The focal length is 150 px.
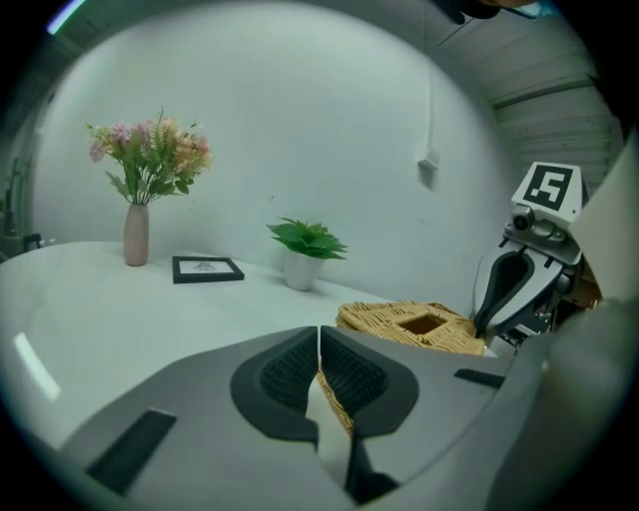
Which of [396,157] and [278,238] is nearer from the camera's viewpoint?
[278,238]

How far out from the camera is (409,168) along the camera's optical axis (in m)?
0.516

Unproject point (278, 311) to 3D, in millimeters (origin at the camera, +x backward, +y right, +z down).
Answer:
(-280, -82, 114)

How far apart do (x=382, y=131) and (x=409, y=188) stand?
249mm

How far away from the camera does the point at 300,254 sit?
0.361m

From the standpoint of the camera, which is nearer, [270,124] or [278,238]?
[278,238]

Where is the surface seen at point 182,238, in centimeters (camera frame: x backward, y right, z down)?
(-39.9, -45.7, -5.3)

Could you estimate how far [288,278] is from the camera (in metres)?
0.393

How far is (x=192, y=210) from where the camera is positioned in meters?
0.392

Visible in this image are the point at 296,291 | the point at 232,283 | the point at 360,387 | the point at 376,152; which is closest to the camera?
the point at 360,387

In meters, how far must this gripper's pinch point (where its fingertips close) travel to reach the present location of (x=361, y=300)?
0.372

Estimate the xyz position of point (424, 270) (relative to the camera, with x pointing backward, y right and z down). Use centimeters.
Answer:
(-63.5, 49.9, 8.1)

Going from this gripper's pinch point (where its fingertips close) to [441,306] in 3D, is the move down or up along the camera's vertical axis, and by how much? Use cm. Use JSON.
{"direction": "down", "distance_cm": 7.3}

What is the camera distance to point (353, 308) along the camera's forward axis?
165 millimetres

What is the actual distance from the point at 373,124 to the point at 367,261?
53.2cm

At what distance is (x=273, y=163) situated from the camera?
419mm

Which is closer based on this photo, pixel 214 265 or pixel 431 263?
pixel 214 265

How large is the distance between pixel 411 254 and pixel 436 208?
0.842 ft

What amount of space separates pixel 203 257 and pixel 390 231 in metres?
0.634

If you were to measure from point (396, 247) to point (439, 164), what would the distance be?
476 mm

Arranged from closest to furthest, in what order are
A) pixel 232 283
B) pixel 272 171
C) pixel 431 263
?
pixel 232 283 < pixel 272 171 < pixel 431 263

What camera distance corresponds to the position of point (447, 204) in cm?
59.5

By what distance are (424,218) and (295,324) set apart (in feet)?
2.170

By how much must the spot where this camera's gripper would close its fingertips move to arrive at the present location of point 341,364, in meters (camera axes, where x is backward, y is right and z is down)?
(0.033, 0.005, 0.012)

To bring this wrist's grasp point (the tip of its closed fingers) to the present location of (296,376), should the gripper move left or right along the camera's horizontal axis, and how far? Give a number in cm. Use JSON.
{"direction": "left", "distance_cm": 2.2}

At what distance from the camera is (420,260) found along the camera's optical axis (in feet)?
2.021

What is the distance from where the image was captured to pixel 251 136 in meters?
0.384
